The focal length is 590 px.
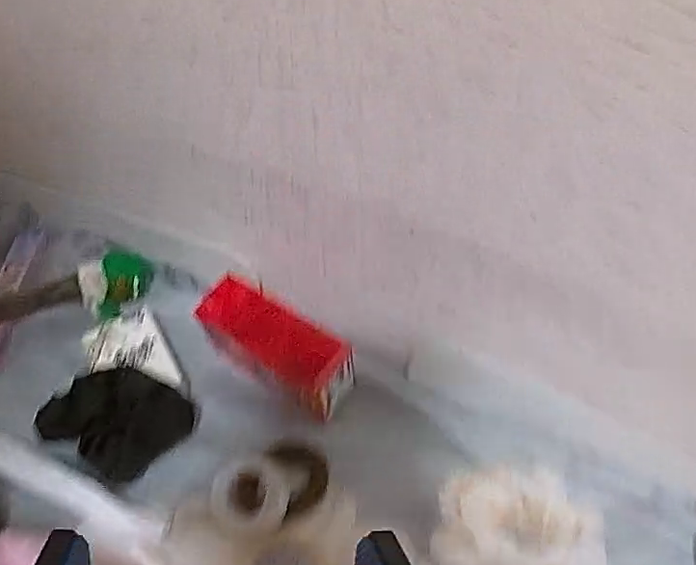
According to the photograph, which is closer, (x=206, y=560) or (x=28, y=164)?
(x=206, y=560)

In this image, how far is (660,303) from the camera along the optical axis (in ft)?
0.753

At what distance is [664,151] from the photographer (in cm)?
19.1

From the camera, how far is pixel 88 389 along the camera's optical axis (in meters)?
0.288

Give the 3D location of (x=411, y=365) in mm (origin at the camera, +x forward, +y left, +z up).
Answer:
(320, -35, -44)

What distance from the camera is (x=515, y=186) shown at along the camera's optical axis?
23.8 cm

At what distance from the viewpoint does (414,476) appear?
0.275 metres

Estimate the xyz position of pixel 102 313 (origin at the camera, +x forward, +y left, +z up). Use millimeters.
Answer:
(330, 145, -16)

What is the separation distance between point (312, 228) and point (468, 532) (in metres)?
0.167

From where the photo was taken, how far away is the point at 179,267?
349 mm

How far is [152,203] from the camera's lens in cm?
33.4

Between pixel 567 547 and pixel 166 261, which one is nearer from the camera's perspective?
pixel 567 547

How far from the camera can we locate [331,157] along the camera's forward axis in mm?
269

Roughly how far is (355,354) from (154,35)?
0.196m

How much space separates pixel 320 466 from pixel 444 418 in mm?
71

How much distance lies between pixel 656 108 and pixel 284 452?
0.226m

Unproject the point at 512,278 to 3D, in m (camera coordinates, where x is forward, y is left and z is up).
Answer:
(0.265, -0.076, 0.004)

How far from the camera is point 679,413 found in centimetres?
25.3

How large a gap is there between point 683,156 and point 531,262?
0.089 meters

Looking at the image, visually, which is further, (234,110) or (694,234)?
(234,110)

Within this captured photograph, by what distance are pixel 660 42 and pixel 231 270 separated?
25.6 centimetres
